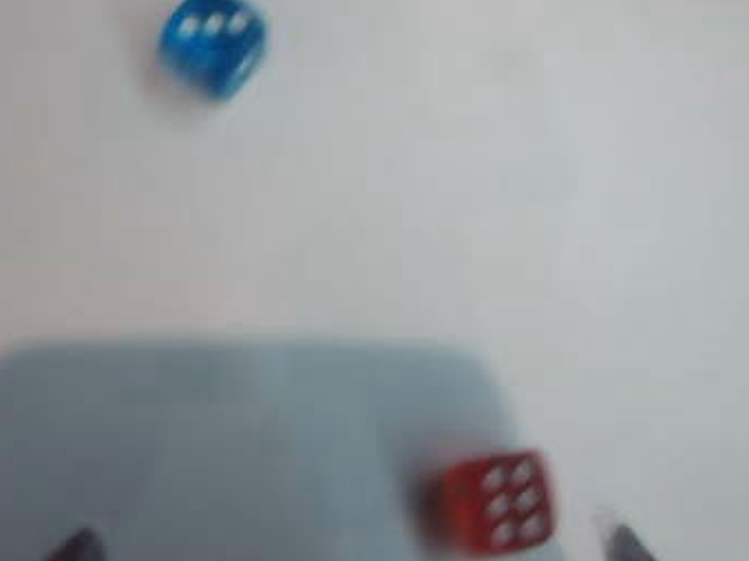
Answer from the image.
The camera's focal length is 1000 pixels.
- Would a leftward move of the gripper carry it away from the blue die at <213, 34>?
- Nope.
- Toward the blue die at <213, 34>: must the red die at <493, 498> shift left or right in the frame?
- Left.
- If someone slid the red die at <493, 498> over to the blue die at <213, 34>, would it travel up or down in the frame?
- Up.
